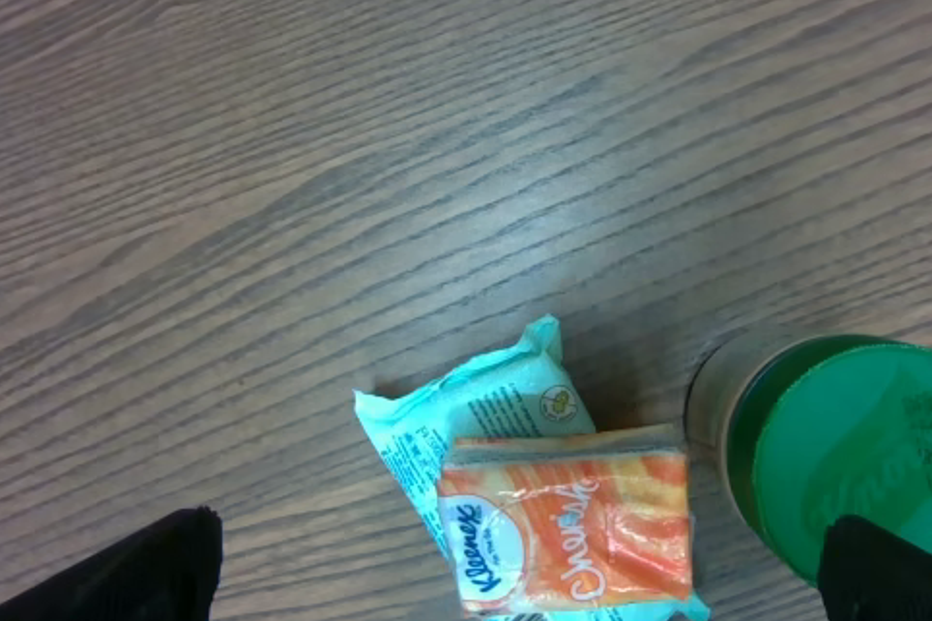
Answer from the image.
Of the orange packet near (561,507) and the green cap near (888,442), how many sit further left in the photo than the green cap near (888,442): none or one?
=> one
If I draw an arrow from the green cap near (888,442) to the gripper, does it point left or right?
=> left
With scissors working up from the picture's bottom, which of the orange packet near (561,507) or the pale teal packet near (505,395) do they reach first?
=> the orange packet
